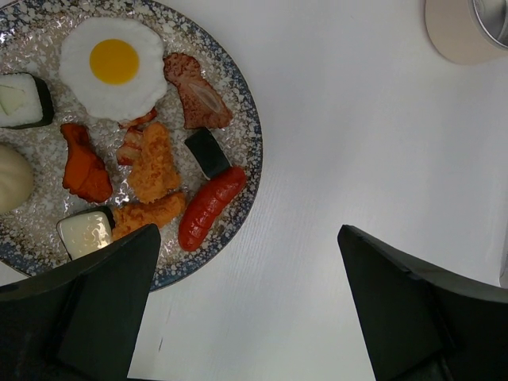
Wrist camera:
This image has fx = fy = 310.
Longest side of the red sausage — how long? Use cm. Digits only.
9.0

With the gripper opened to 5cm, will the red sausage fit between the fingers?
Yes.

Is the fried egg's width under 10cm?
Yes.

